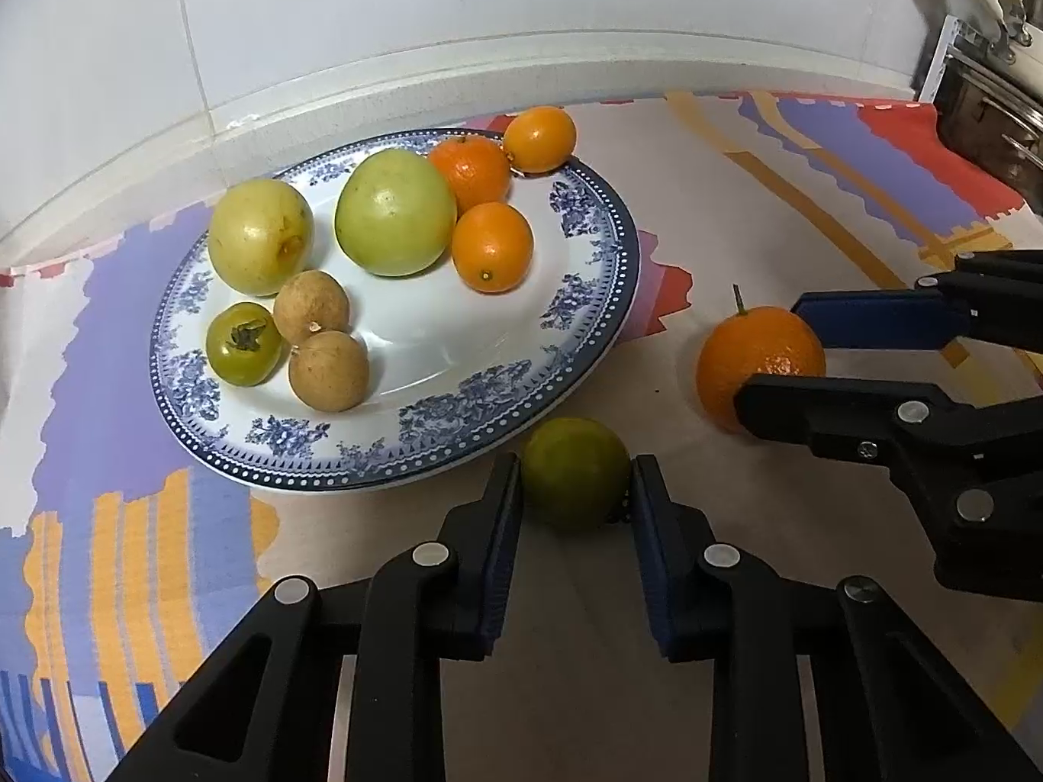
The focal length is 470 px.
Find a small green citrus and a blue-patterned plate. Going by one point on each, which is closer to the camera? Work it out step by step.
Small green citrus: at (576, 474), depth ≈ 10.7 cm
Blue-patterned plate: at (581, 288), depth ≈ 16.9 cm
Comparison: 10.7 < 16.9
Closer to the camera: small green citrus
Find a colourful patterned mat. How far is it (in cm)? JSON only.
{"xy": [772, 197], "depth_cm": 24.6}
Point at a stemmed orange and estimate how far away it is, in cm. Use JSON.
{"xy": [756, 356], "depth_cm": 11.9}
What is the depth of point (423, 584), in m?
0.069
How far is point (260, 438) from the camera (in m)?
0.120
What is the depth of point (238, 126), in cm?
20.7
